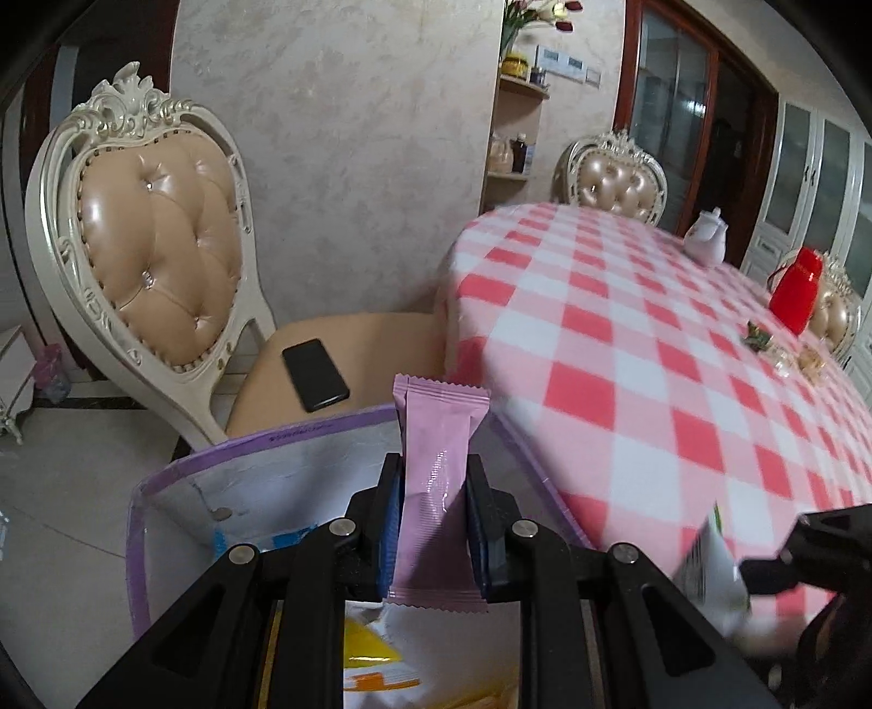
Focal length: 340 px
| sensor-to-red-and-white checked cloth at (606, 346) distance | 10.8 in |
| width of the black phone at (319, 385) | 3.1 in |
